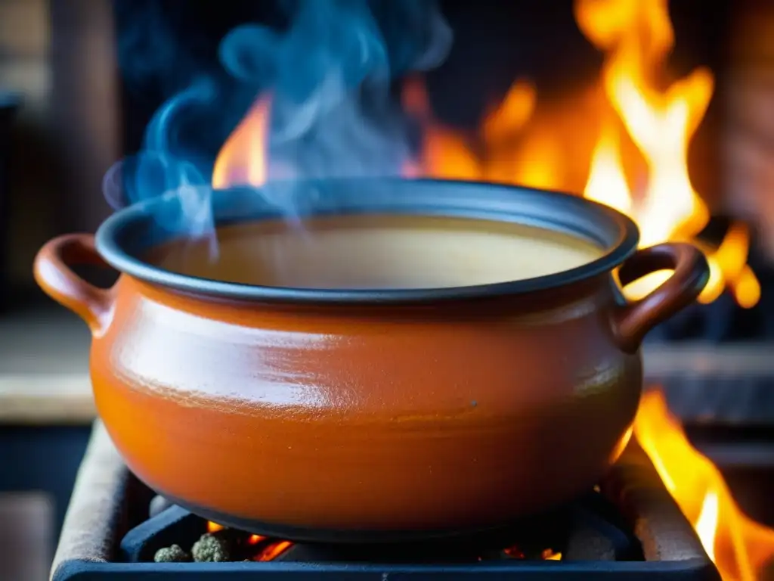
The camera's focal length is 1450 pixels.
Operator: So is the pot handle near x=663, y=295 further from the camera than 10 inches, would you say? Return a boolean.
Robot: True
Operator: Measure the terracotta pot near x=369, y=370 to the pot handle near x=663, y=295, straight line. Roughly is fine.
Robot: 14 centimeters
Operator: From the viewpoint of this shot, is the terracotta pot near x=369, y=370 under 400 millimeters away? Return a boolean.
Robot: False
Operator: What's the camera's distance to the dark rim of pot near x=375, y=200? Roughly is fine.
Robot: 79 centimeters
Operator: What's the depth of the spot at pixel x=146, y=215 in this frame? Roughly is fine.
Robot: 70 centimeters
